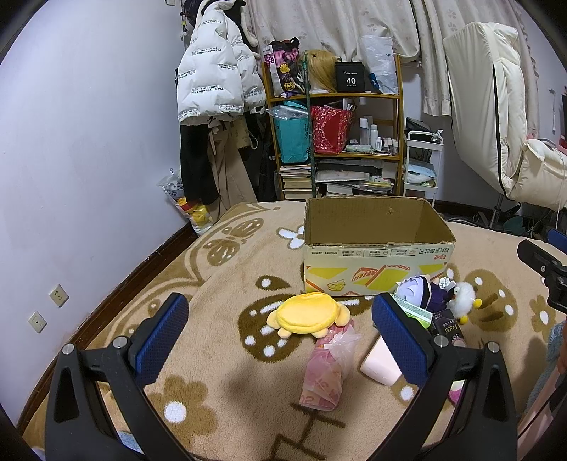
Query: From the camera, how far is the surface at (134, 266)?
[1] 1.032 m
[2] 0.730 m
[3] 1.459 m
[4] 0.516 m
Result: [1]
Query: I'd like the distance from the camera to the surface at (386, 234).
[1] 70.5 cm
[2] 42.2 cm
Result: [2]
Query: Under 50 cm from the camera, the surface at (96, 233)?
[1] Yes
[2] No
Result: [2]
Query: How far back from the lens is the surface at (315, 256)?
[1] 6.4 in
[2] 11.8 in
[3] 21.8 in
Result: [2]
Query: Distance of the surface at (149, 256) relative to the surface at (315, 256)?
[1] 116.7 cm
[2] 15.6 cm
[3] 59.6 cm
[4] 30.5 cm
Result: [1]
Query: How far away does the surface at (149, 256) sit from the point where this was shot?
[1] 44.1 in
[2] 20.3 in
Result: [1]
